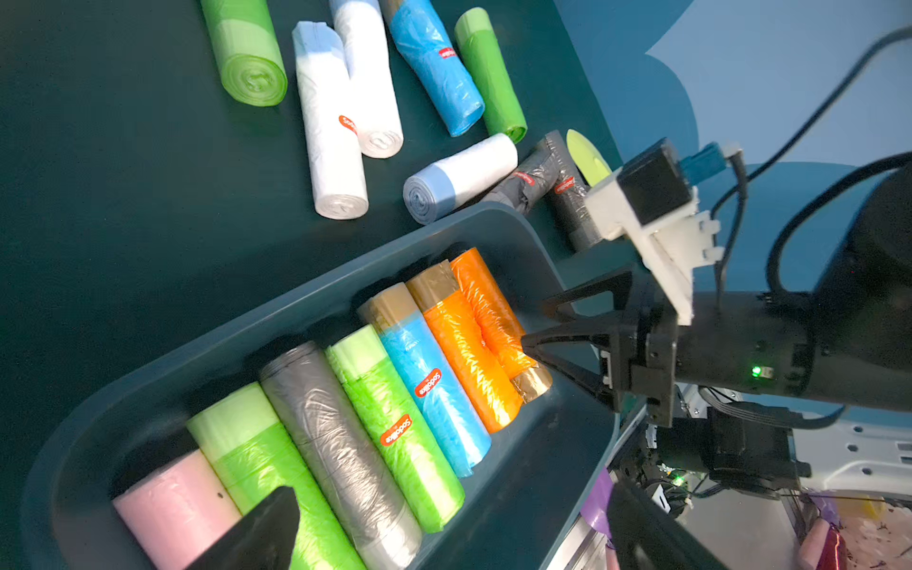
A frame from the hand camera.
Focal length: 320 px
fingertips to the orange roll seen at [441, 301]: 17.9 cm
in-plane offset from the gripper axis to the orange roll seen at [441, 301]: left: 0.7 cm and down: 3.1 cm
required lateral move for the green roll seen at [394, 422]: left
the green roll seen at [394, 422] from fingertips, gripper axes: left: 3.9 cm, down: 8.3 cm and forward: 10.4 cm
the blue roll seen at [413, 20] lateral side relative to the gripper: left
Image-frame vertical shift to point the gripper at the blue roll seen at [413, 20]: up
